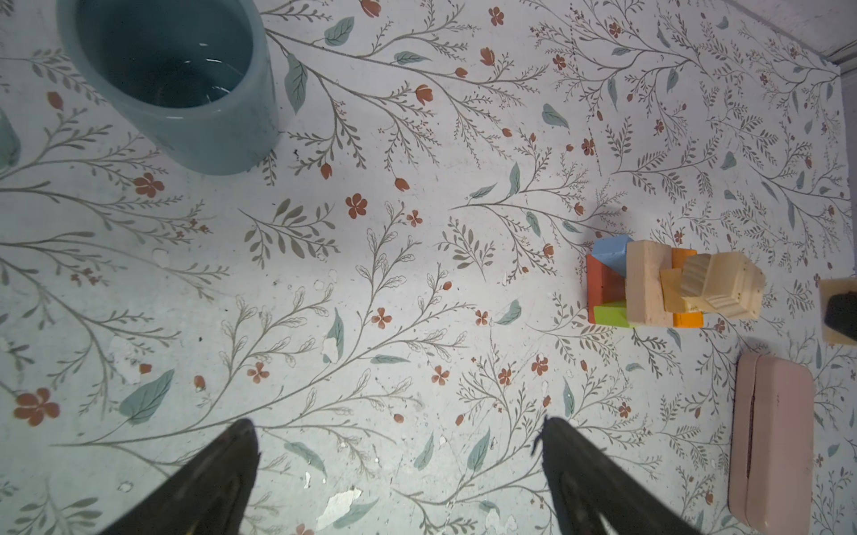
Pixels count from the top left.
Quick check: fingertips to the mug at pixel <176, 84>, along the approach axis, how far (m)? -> Approximately 0.153 meters.
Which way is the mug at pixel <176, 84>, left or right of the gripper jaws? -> left
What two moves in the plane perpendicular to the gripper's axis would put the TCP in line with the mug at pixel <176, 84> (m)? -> 0.137 meters to the left; 0.098 meters up.
